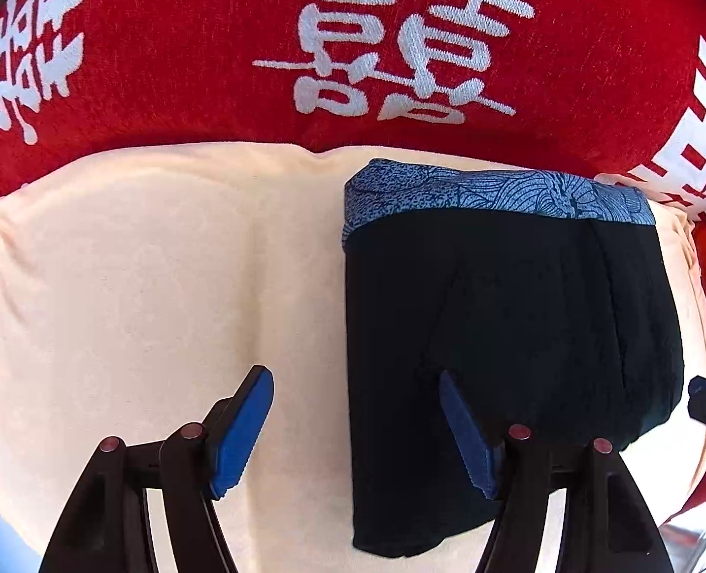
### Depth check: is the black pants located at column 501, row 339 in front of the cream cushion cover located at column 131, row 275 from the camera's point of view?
yes

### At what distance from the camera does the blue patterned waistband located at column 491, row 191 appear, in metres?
The camera is 0.147 metres from the blue patterned waistband located at column 491, row 191.

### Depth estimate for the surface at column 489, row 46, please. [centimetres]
I'd estimate 14.1 centimetres.

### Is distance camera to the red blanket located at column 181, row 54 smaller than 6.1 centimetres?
no

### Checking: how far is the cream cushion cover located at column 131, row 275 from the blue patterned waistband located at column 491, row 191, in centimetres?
I get 24.6 centimetres.

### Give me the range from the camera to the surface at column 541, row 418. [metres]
The depth is 0.122 metres.

